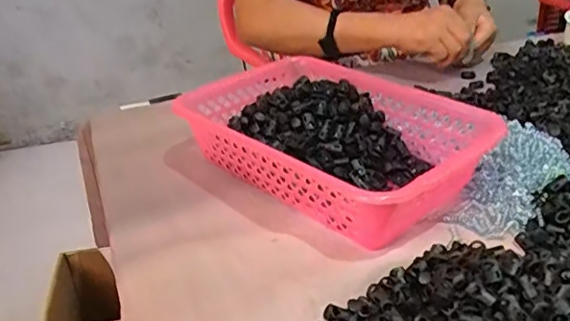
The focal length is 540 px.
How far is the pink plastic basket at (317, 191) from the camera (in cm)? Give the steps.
Opposite edges: (174, 101), (462, 189)
Real size ≈ 31.9 cm
Apparent size = √((462 − 174)² + (189 − 101)²) = 301 px
Distance from the camera = focal length × real size / apparent size = 540 × 31.9 / 301 = 57.2 cm
